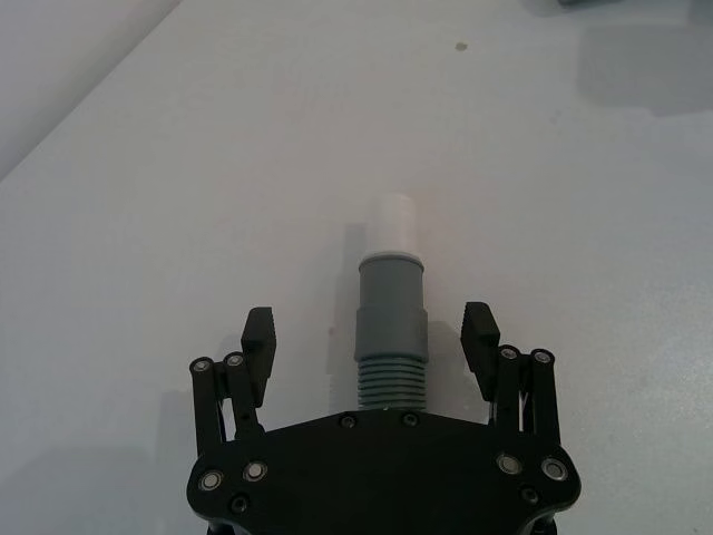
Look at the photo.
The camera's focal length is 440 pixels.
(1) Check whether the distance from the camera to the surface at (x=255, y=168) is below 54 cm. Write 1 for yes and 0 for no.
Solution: 1
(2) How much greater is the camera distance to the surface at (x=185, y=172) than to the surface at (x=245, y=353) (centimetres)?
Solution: The surface at (x=185, y=172) sits 7.2 cm further back.
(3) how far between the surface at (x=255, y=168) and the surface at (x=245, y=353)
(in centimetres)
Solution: roughly 10.5 cm
